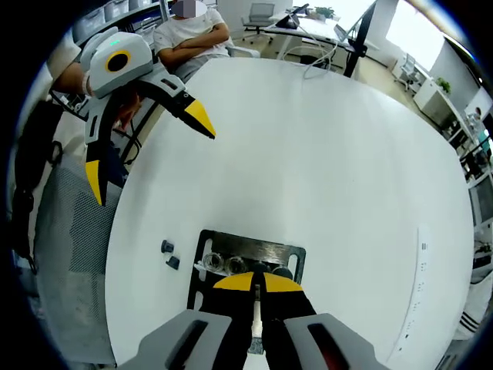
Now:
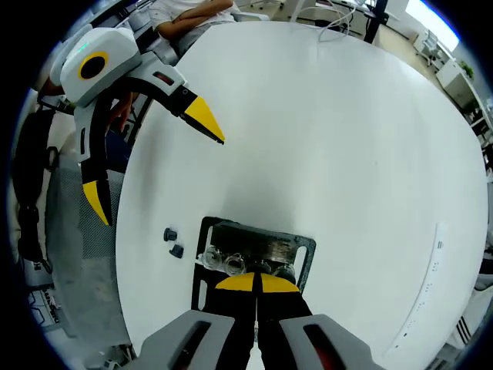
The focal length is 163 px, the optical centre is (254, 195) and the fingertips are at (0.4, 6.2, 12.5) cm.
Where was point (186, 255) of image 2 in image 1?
[182, 267]
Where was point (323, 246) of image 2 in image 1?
[312, 254]
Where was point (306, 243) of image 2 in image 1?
[296, 252]
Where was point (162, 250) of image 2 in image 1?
[158, 261]
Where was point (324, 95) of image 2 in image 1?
[306, 123]
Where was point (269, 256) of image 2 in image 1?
[267, 258]
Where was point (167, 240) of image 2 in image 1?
[164, 252]
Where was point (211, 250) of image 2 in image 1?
[212, 253]
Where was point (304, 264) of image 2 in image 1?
[296, 271]
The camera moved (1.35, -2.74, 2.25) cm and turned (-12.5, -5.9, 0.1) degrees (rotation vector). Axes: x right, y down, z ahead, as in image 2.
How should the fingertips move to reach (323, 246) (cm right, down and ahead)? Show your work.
Match in image 1: (312, 254)
Lens distortion: small
Corrected for the turn = (312, 254) rotated by (12.5, 5.9, -0.1) degrees = (328, 218)
Shift in y = 218 - 246 = -28 px
Pixels from centre = 218 - 195 = 23 px
Depth = (focal length * move down - pixels from centre * move ahead) / shift = (163 * (-2.74) - 23 * 2.25) / (-28) = (-446.62 - 51.75) / (-28) = -498.37 / (-28) = 17.8 cm
Right of the camera: about 8.4 cm
Down from the camera: about 6.2 cm
Offset = (right, down, depth) - fingertips = (8.4, 6.2, 17.8) - (0.4, 6.2, 12.5) = (8.0, 0.0, 5.3) cm
Between the fingers? no
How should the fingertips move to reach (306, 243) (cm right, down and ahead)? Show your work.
Match in image 1: (296, 252)
Lens distortion: small
Corrected for the turn = (296, 252) rotated by (12.5, 5.9, -0.1) degrees = (312, 215)
Shift in y = 215 - 243 = -28 px
Pixels from centre = 215 - 195 = 20 px
Depth = (focal length * move down - pixels from centre * move ahead) / shift = (163 * (-2.74) - 20 * 2.25) / (-28) = (-446.62 - 45) / (-28) = -491.62 / (-28) = 17.6 cm
Right of the camera: about 6.0 cm
Down from the camera: about 5.6 cm
Offset = (right, down, depth) - fingertips = (6.0, 5.6, 17.6) - (0.4, 6.2, 12.5) = (5.6, -0.6, 5.1) cm
Between the fingers? no
